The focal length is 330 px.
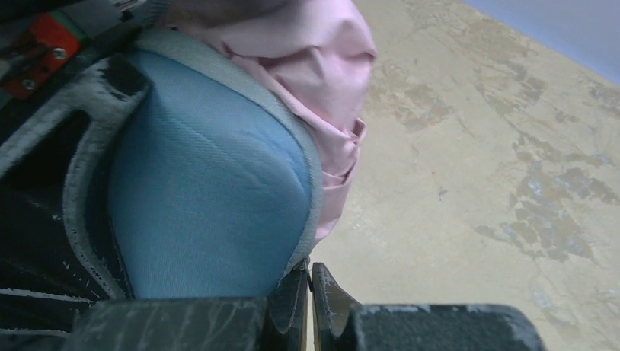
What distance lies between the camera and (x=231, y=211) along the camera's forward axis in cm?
8.8

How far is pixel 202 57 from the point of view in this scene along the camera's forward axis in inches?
3.13

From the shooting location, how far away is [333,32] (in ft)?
0.26

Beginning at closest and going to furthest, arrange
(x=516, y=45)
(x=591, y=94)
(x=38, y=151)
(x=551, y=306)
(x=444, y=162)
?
(x=38, y=151) < (x=551, y=306) < (x=444, y=162) < (x=591, y=94) < (x=516, y=45)

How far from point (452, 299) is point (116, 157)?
1.077ft

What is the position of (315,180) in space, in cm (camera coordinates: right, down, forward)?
(0.2, 0.1, 9.2)

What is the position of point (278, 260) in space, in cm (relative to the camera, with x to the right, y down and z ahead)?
(-1.0, 2.7, 10.3)

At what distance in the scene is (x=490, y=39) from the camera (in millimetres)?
541

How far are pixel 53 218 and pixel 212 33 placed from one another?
0.06 metres

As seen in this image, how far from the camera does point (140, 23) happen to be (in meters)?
0.08

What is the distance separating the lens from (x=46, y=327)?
0.391 feet

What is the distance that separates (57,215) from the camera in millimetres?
86

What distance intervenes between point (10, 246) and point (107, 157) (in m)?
0.05

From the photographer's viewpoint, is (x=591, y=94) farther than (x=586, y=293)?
Yes

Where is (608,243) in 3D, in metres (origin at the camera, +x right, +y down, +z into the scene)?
(0.316, 0.072, 0.339)

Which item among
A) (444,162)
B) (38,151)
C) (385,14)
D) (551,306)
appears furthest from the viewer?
(385,14)

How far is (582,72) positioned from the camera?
48.3 centimetres

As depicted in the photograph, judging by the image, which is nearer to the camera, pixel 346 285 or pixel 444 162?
pixel 346 285

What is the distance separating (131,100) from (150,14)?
28 mm

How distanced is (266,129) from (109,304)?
5.5 centimetres

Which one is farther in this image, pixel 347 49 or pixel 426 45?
pixel 426 45

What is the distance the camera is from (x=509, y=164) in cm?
40.1

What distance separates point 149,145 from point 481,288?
0.34m
